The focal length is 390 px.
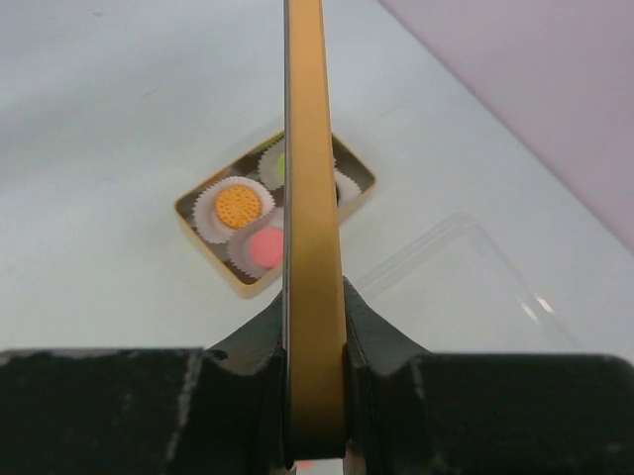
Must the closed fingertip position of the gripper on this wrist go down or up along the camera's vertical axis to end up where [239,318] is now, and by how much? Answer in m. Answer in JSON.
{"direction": "down", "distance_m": 0.062}

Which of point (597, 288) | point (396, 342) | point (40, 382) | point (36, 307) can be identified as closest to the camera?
point (40, 382)

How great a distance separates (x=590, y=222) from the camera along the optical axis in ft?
1.735

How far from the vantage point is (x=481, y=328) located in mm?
440

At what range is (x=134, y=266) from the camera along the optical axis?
15.47 inches

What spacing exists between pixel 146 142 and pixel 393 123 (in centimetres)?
31.6

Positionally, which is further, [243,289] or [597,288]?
[597,288]

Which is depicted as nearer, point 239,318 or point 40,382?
point 40,382

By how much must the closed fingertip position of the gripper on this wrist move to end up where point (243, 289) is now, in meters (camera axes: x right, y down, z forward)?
(-0.074, 0.031, 0.223)

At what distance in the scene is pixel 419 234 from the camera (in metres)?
0.470

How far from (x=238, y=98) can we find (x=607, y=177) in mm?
488

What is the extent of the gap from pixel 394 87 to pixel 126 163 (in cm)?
37.0

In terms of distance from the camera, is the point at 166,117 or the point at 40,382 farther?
the point at 166,117

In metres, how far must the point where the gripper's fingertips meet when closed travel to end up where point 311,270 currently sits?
0.060

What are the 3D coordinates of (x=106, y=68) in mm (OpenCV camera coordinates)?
(-265, -211, 472)

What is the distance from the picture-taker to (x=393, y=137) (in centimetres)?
51.8

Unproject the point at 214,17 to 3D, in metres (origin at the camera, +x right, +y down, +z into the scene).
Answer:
(-0.150, -0.312, 0.536)

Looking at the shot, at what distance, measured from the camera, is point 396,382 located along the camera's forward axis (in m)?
0.042

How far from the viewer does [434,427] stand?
0.031 m

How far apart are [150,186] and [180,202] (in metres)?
0.073

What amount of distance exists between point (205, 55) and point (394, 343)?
1.739 ft

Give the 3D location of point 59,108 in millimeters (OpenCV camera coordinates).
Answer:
(-301, -152, 441)

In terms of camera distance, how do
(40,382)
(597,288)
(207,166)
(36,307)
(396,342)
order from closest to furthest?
(40,382) < (396,342) < (36,307) < (207,166) < (597,288)

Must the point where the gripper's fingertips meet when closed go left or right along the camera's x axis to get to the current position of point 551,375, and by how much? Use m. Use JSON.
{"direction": "right", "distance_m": 0.021}

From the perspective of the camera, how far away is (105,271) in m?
0.386

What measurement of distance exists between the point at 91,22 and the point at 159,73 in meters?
0.117

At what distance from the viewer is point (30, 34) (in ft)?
1.539
